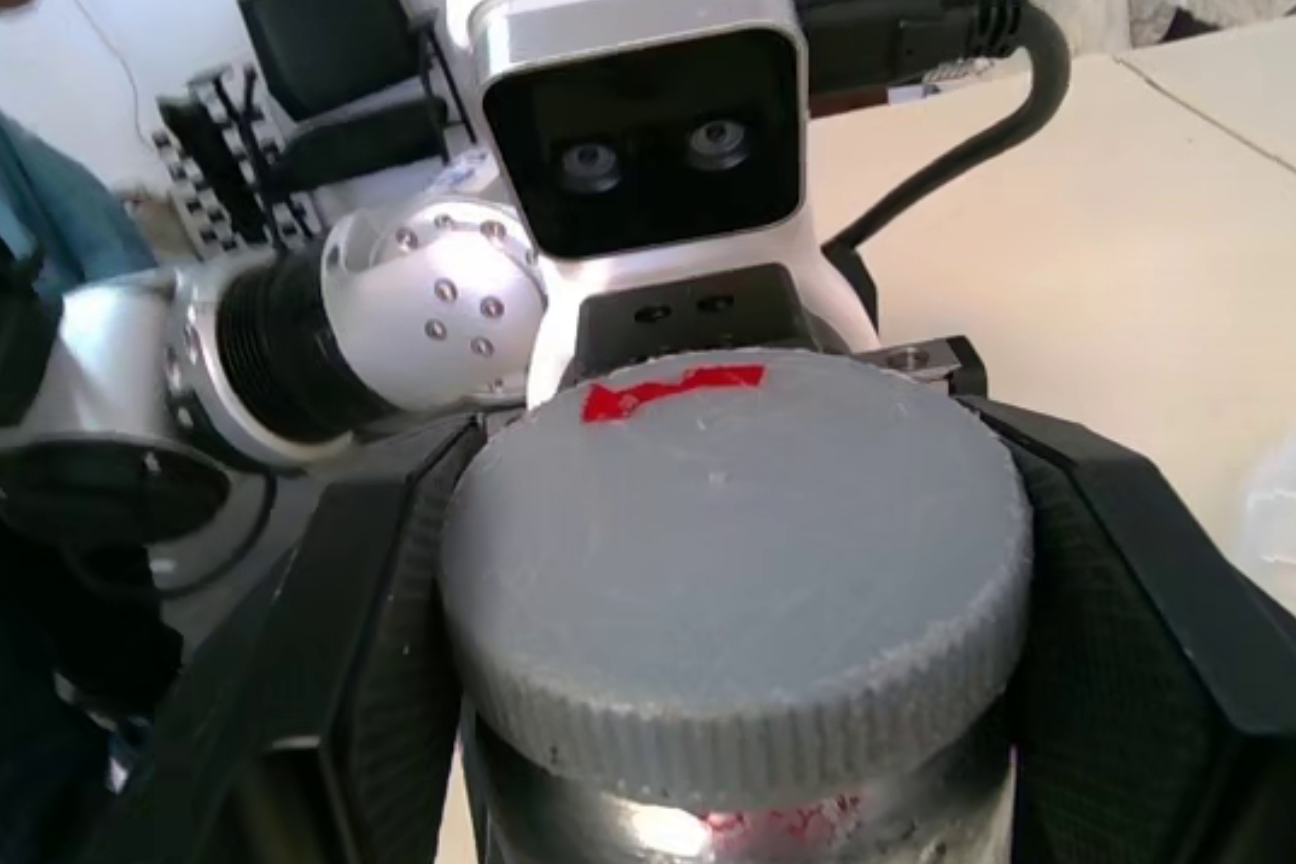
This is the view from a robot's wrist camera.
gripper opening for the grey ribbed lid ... 4.5 centimeters
